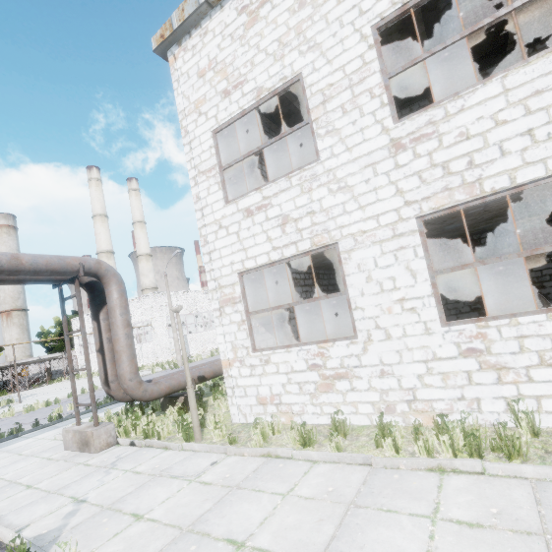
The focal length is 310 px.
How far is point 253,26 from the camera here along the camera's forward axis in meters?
8.12

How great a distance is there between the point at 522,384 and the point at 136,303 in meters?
37.1

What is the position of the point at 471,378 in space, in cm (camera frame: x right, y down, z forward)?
(347, 182, 537)

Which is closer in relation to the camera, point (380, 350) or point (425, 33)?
point (380, 350)

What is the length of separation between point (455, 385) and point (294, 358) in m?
3.35

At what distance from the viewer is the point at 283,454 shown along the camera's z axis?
569cm

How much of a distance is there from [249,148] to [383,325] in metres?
8.67

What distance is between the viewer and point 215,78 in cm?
879

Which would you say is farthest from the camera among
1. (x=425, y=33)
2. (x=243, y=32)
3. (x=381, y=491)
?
(x=425, y=33)

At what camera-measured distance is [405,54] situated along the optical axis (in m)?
12.2

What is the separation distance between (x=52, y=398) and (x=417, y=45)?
30234 mm

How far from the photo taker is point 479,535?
9.80ft

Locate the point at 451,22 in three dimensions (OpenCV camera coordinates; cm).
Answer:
(617, -887, 1129)

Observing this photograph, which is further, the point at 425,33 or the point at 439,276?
the point at 439,276

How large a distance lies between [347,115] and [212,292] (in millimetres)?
5474

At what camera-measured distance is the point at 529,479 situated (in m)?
3.66

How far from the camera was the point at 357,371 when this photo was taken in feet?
21.4

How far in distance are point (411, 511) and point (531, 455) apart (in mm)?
2064

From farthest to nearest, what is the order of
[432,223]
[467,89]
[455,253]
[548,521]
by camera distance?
1. [455,253]
2. [432,223]
3. [467,89]
4. [548,521]

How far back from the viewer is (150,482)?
19.0 feet

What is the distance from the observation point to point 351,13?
6714mm

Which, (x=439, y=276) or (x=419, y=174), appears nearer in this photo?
(x=419, y=174)

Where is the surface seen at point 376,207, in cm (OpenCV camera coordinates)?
(204, -137, 636)
